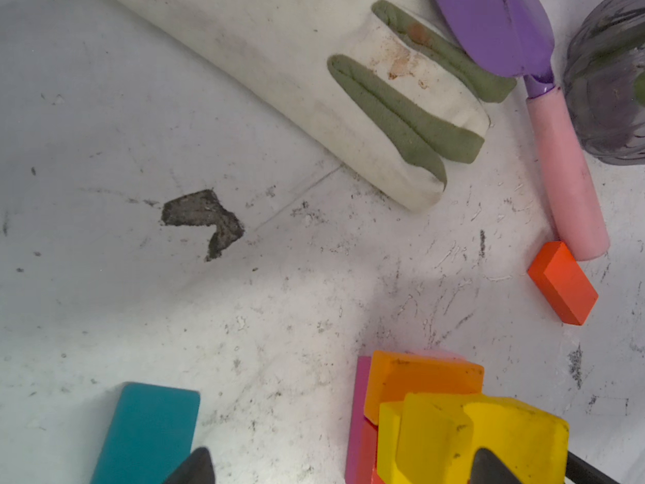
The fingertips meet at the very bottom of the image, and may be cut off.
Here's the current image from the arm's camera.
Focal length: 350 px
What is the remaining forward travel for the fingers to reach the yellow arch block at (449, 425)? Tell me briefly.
Something like 21 millimeters.
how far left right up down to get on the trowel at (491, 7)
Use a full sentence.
Move 75 millimeters to the right and 119 millimeters up to align with the trowel at (491, 7).
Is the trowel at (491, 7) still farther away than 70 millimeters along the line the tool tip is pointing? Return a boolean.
true
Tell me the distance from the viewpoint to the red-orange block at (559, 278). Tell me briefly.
Its depth is about 220 millimeters.
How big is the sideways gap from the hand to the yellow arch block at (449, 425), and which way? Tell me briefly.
36 millimeters to the right or so.
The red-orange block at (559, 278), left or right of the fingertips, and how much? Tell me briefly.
For the red-orange block at (559, 278): 137 millimeters to the right.
